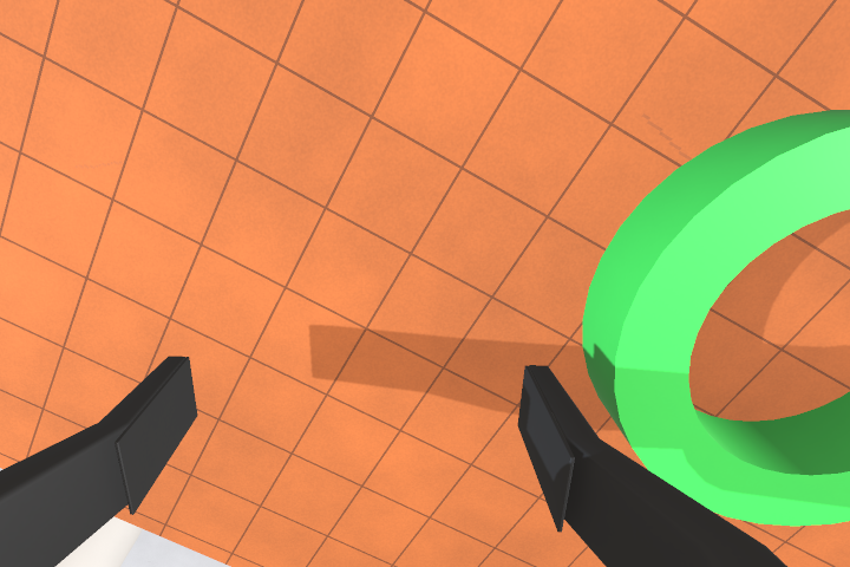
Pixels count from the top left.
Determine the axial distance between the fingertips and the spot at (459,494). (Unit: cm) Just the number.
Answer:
2.7
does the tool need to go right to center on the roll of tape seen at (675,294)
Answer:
yes
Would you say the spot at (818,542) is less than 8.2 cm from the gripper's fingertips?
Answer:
no
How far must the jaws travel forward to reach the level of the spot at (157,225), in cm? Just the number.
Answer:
2.7
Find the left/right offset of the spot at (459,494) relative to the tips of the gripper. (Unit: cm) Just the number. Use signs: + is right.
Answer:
+3.5
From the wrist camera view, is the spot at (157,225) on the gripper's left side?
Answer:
yes
